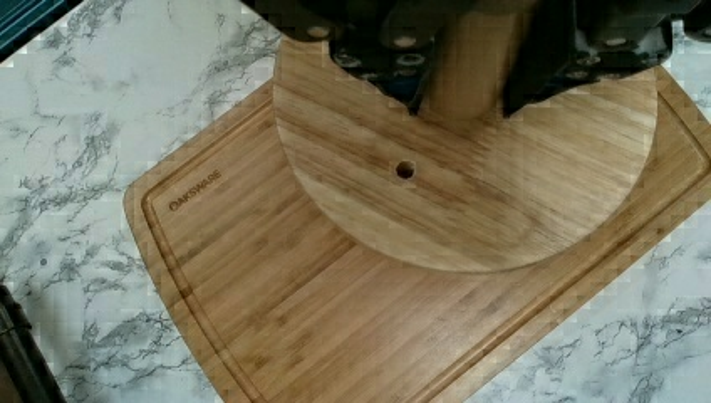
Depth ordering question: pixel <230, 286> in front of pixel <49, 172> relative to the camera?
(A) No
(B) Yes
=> (B) Yes
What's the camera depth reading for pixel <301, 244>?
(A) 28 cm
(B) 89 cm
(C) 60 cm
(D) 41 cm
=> (D) 41 cm
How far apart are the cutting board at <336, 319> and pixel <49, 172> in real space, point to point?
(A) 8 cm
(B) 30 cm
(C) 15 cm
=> (B) 30 cm
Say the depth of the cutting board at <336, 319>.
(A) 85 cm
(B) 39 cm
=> (B) 39 cm
